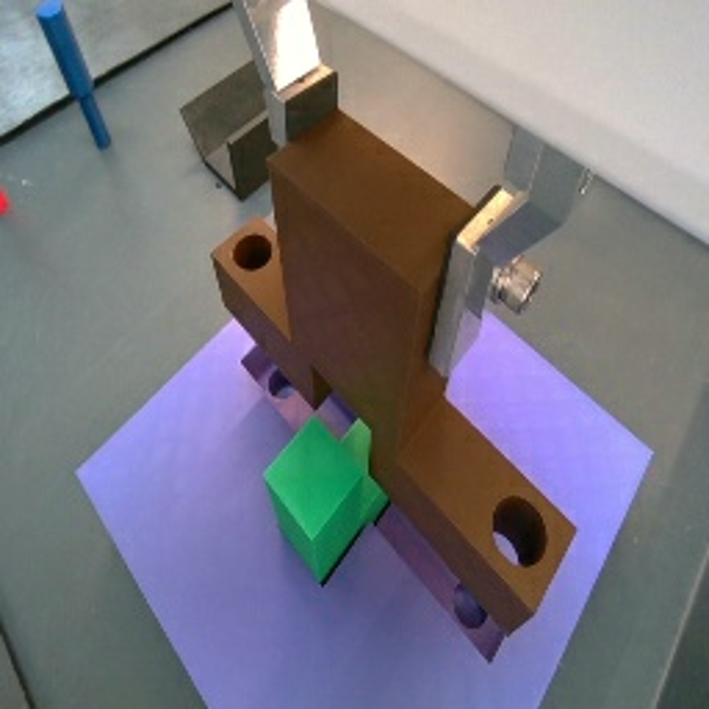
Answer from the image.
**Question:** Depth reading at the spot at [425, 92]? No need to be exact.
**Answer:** 48 cm

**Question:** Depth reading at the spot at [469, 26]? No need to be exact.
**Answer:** 7 cm

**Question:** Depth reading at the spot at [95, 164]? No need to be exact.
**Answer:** 43 cm

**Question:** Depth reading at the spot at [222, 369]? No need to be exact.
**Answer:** 27 cm

